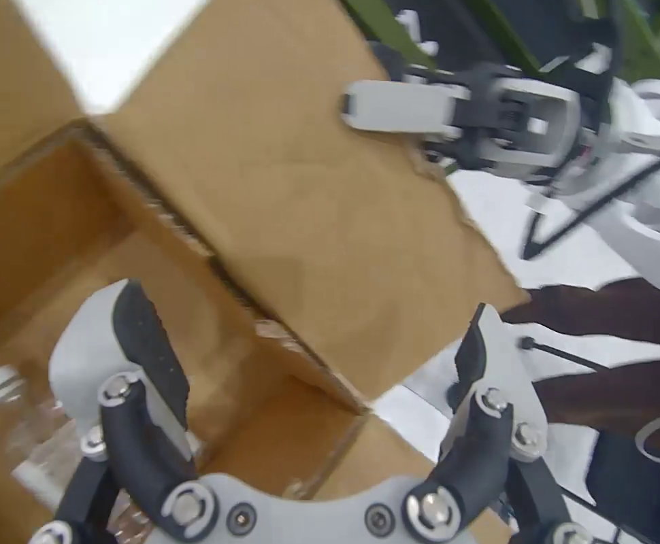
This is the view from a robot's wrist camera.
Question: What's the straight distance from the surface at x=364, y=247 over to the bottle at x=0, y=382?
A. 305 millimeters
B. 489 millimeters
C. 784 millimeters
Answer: A.

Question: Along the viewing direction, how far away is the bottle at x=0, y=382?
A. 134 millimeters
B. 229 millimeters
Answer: B.

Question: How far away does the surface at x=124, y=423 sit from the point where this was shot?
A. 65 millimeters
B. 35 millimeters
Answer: A.

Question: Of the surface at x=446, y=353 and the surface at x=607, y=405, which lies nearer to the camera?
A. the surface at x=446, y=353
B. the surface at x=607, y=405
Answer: B.

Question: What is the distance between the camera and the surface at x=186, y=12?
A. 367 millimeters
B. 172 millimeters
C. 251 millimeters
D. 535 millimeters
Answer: A.

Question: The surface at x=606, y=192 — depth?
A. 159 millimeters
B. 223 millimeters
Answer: B.

